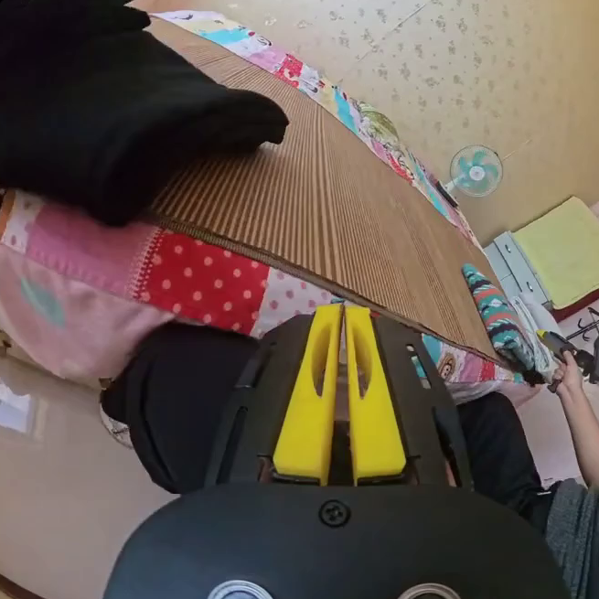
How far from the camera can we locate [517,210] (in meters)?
2.05

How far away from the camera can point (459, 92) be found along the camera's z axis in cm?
131.9

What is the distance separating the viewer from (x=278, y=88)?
76.5 centimetres

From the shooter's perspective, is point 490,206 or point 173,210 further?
point 490,206

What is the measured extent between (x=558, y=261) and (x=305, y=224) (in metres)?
3.02

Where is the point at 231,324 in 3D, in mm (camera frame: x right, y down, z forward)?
(-79, 28, 297)

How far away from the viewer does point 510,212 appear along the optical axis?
6.857 ft

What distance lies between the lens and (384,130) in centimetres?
138.8

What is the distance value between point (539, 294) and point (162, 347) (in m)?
2.99

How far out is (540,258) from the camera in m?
1.97

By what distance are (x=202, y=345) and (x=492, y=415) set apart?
2.748 feet

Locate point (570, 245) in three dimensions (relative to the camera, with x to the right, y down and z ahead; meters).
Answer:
(2.797, -0.641, 1.690)

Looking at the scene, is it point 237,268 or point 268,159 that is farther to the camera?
point 268,159

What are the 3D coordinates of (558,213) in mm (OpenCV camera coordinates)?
(2823, -1046, 1829)

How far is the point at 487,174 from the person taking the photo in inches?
58.93

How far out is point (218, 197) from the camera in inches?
13.04

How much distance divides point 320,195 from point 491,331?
69.1 centimetres

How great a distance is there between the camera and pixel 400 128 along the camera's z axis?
167.4 centimetres

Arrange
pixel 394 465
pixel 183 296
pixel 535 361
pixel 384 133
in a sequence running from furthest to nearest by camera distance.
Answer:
pixel 384 133, pixel 535 361, pixel 183 296, pixel 394 465

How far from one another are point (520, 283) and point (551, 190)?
1.12m

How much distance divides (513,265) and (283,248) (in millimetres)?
2955

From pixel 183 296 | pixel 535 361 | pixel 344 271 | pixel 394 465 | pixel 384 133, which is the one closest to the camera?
pixel 394 465

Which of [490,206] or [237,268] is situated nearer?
[237,268]
